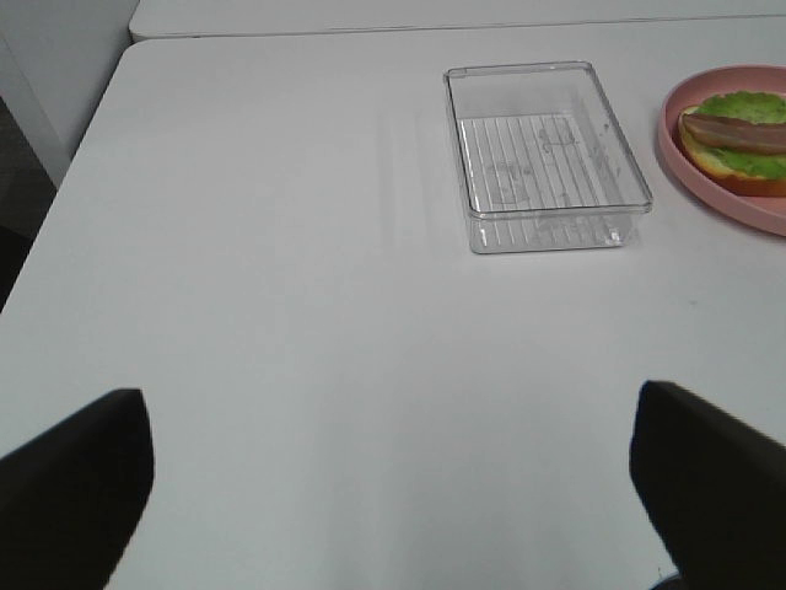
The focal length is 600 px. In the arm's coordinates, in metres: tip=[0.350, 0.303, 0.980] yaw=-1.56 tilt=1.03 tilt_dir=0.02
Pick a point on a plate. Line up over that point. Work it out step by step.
Plate: at (757, 212)
Where the gripper would land: below the image
Gap right in the image ≈ 0.277 m
Gap up in the image ≈ 0.267 m
Image right, in the arm's axes = (cos(yaw), sin(yaw)) = (cos(-1.56), sin(-1.56)) = (0.011, -1.000)
Image up, in the arm's axes = (-sin(yaw), cos(yaw)) = (1.000, 0.011)
Move = gap right × image right + gap up × image up = 0.277 × (0.011, -1.000) + 0.267 × (1.000, 0.011) = (0.270, -0.274) m
New position = tip + move = (0.350, 0.303) + (0.270, -0.274) = (0.620, 0.029) m
Distance to move = √(0.270² + (-0.274)²) = 0.385 m
Lined up to begin with (within 0.02 m)? 0.385 ≥ 0.02, so no
